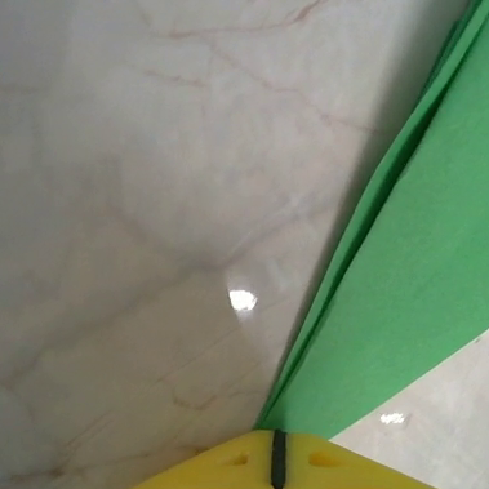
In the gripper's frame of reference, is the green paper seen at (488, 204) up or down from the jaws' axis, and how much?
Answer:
0.041 m up
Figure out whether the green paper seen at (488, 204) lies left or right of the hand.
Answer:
Right
